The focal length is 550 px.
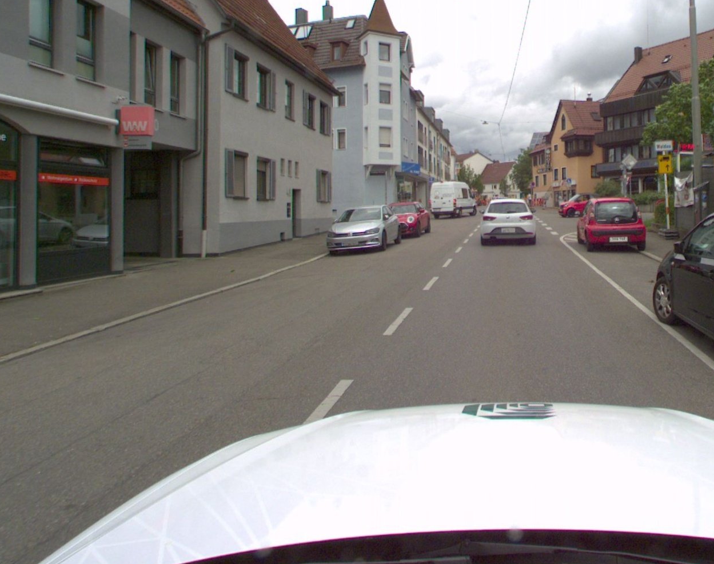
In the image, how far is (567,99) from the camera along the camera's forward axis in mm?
54604

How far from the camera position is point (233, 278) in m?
13.4

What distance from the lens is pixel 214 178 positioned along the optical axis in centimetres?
1732

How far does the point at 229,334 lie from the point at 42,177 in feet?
21.9

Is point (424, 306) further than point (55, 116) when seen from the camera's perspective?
No

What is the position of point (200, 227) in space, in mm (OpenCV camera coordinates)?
(-4236, -1639, 17583)

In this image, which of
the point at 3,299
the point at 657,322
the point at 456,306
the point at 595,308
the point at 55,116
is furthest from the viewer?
the point at 55,116

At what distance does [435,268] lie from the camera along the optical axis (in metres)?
12.0

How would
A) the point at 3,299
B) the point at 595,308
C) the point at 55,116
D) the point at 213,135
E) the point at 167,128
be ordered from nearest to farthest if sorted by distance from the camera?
1. the point at 595,308
2. the point at 3,299
3. the point at 55,116
4. the point at 167,128
5. the point at 213,135

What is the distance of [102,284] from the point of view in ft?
42.0

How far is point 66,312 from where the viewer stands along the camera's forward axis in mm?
9864

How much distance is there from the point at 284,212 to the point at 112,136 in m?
9.26

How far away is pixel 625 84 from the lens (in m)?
44.6

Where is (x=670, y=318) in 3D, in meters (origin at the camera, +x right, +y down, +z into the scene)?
(3.69, 0.49, 6.03)

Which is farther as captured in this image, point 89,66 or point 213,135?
point 213,135

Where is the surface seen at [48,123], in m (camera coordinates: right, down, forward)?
(-5.43, -2.97, 11.62)

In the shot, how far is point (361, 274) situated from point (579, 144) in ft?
156

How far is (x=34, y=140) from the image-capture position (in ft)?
37.6

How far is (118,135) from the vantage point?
43.8 feet

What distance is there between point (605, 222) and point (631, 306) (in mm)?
7404

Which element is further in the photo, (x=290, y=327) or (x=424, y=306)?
(x=424, y=306)

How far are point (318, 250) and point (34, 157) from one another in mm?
8853

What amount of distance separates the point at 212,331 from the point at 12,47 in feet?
22.5
